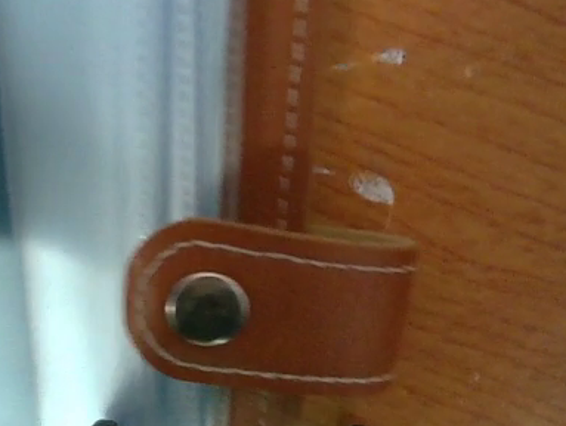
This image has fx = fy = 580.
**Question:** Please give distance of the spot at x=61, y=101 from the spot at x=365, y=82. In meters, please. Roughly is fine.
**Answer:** 0.04 m.

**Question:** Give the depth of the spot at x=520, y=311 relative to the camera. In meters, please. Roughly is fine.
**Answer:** 0.09 m.

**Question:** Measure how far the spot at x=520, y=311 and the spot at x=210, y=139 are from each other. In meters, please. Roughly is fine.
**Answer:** 0.05 m.

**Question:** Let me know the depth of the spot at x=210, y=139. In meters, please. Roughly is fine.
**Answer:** 0.08 m.

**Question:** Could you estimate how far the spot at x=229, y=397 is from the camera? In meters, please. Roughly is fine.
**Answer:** 0.09 m.

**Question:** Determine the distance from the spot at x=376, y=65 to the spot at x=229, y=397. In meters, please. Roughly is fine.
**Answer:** 0.05 m.

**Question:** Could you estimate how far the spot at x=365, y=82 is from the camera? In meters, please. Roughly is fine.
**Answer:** 0.08 m.

